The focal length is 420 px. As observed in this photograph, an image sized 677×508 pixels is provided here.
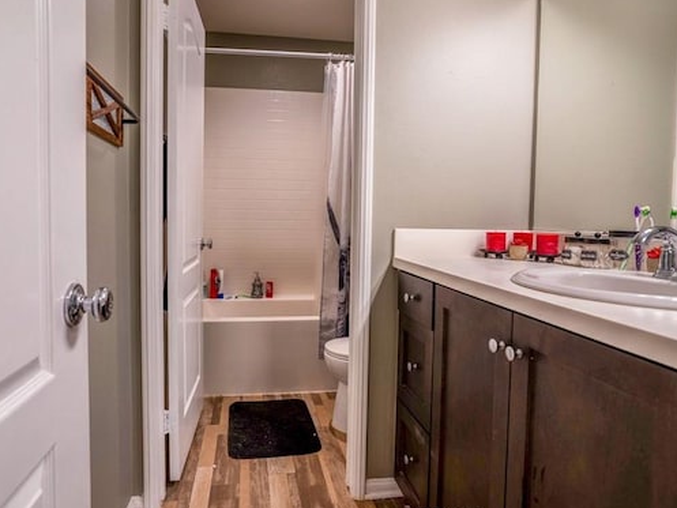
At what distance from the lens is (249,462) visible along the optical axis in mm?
1867

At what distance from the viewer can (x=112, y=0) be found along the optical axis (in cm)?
118

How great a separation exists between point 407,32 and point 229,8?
5.06ft

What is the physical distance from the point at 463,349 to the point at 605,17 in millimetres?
1295

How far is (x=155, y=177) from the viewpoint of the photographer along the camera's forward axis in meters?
1.44

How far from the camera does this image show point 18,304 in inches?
18.8

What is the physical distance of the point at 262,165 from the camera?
3.15 metres

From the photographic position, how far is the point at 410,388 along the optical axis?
1521 millimetres

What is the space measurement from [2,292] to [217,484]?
154 centimetres

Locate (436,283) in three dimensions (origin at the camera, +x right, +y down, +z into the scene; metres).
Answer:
(0.29, 0.09, 1.29)

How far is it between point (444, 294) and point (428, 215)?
0.52 m

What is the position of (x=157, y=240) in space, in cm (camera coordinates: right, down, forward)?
(-65, -5, 146)

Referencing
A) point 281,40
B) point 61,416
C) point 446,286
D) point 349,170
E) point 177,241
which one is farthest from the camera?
point 281,40

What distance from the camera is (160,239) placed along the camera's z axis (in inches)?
58.3

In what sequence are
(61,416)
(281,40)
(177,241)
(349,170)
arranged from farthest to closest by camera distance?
(281,40) > (349,170) > (177,241) > (61,416)

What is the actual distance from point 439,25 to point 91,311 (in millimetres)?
1591

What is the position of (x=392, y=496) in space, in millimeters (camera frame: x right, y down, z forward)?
(208, 945, 1690)

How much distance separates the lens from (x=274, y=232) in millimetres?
3215

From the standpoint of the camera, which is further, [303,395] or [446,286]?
[303,395]

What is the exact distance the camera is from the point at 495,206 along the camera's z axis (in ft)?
5.70

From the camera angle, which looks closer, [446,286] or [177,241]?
[446,286]

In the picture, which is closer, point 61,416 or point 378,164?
point 61,416

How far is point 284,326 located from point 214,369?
50 cm
